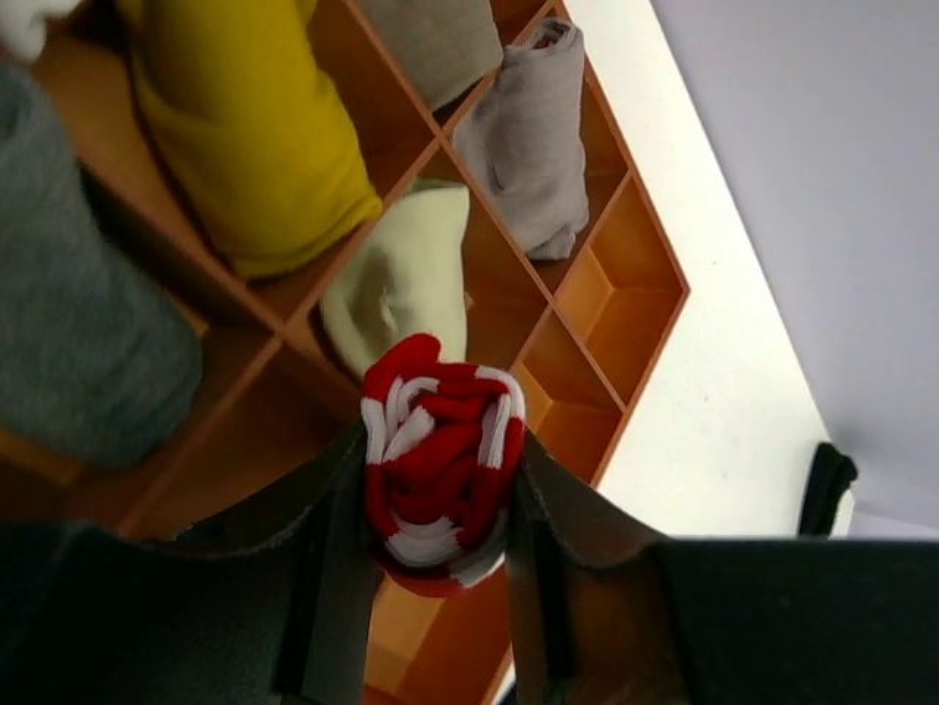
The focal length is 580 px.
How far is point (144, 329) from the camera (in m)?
0.138
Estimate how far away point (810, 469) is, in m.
0.689
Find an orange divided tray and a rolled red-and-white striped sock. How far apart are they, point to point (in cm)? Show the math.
Orange divided tray: pixel (634, 281), depth ≈ 32.8 cm
Rolled red-and-white striped sock: pixel (437, 460), depth ≈ 11.3 cm
Gap in the image plane ≈ 11.9 cm
Depth gap = 32.8 − 11.3 = 21.5 cm
Distance = √(gap in the image plane² + depth gap²) = √(11.9² + 21.5²) = 24.6 cm
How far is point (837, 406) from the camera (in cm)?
66.9
